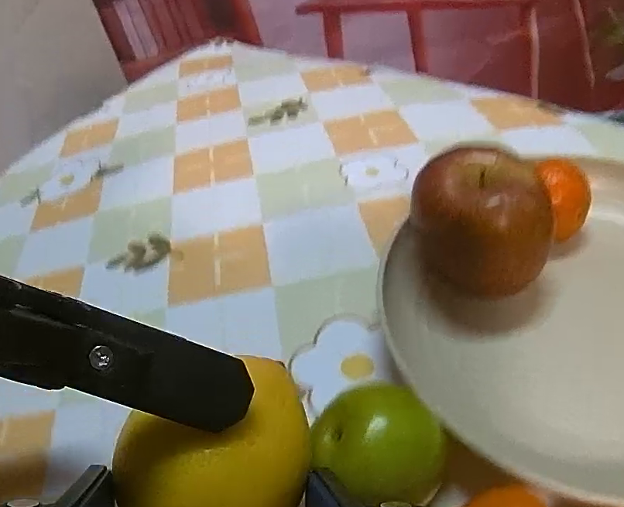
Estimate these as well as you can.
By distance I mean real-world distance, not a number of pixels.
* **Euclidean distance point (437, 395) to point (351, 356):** 50 mm.
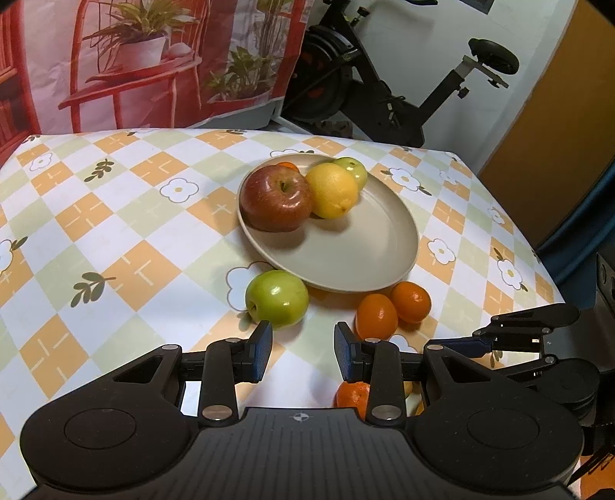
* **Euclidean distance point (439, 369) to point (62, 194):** 385 mm.
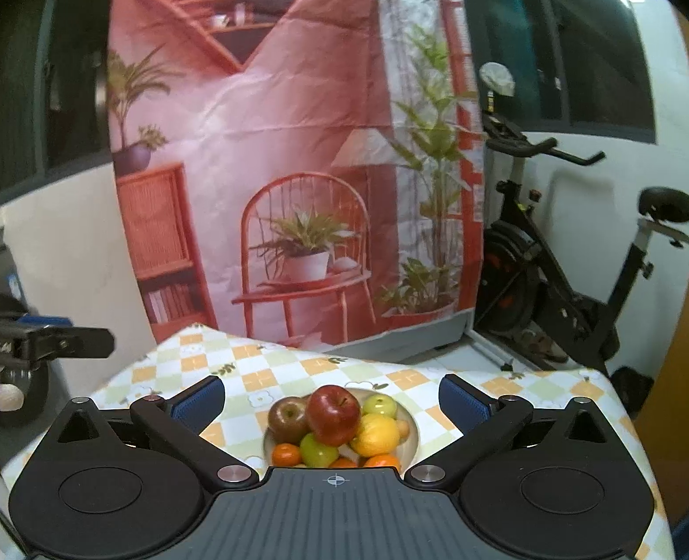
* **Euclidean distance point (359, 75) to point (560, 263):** 1140 mm.
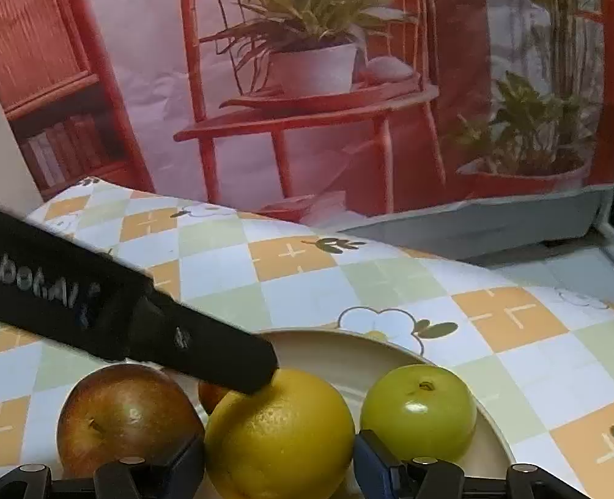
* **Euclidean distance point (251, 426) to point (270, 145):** 699 mm.
